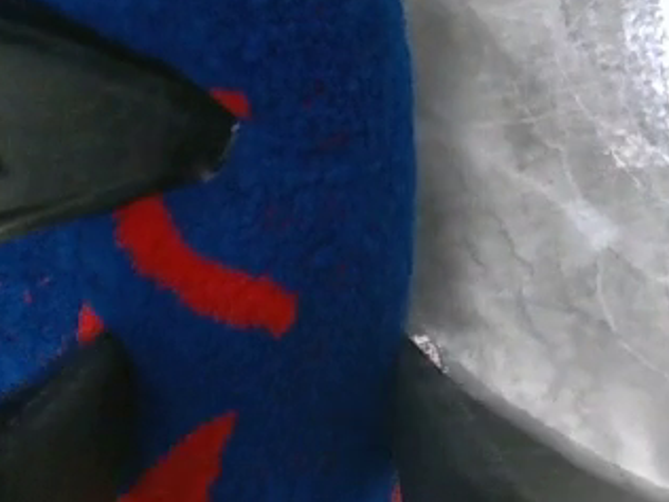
i need the depth for the red-and-blue towel near column 267, row 41 -> Approximately 116 mm.
How far do you reckon the point at column 244, row 475 is from the point at column 572, row 77? -> Approximately 84 mm.
How far is the point at column 566, row 255 from me, looking through this camera? -> Approximately 152 mm.
